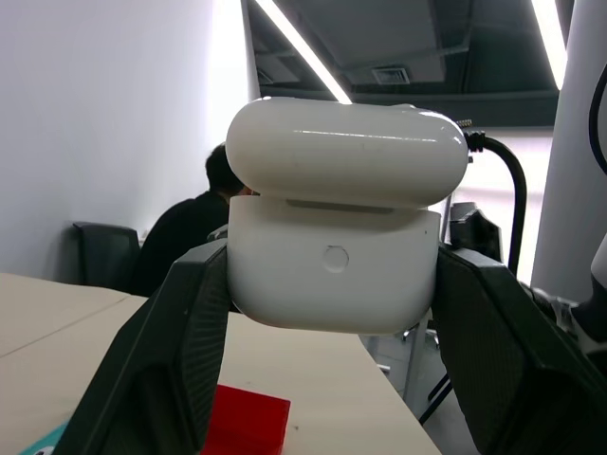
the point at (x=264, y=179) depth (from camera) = 8cm.
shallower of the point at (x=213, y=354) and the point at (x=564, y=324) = The point at (x=213, y=354).
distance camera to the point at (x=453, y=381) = 8cm.
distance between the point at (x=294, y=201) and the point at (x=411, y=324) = 4cm.
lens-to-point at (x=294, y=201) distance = 8cm.
